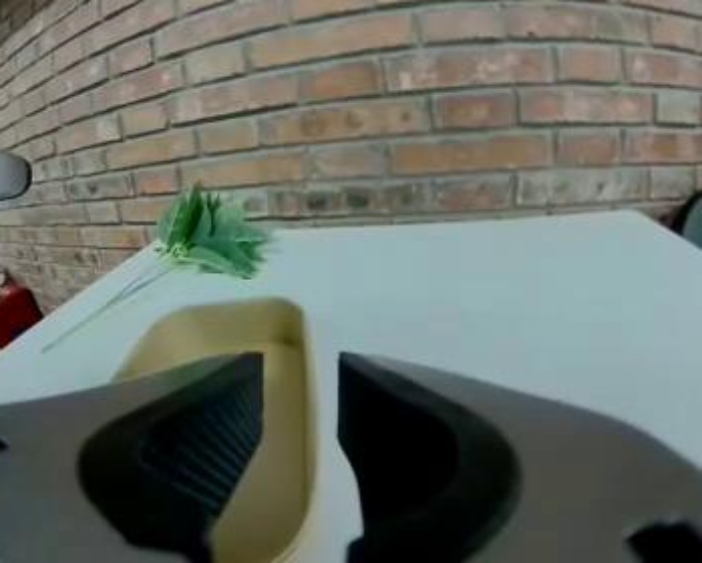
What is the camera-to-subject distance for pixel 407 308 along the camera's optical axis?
0.28 meters

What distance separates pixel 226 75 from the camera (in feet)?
1.14

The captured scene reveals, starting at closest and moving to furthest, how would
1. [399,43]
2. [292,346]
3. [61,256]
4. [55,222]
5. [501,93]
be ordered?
[292,346] < [399,43] < [501,93] < [55,222] < [61,256]

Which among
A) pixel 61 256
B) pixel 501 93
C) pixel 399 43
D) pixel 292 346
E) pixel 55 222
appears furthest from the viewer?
pixel 61 256

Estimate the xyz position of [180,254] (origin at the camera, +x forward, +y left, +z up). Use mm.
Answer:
(327, 203, 26)

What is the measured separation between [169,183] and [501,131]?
1.760 ft

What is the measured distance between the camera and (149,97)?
370mm

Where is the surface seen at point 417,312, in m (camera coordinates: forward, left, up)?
(0.279, -0.059, -0.028)

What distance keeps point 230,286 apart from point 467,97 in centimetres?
38.2

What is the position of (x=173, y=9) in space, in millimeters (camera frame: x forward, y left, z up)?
(289, 263, 407)

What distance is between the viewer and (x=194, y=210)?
32.9cm

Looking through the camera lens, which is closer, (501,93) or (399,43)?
(399,43)

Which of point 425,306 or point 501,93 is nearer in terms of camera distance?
point 425,306

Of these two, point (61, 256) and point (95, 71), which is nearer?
point (95, 71)

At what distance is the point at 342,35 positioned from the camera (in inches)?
12.24

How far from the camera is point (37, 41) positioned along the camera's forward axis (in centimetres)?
29.8

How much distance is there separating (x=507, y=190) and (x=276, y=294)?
0.34 meters

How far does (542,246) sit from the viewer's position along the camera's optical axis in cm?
34.9

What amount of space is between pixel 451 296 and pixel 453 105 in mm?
250

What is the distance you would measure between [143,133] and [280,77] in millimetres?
276

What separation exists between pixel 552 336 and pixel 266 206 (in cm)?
40.3

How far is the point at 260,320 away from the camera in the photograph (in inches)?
8.61

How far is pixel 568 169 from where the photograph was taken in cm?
37.8
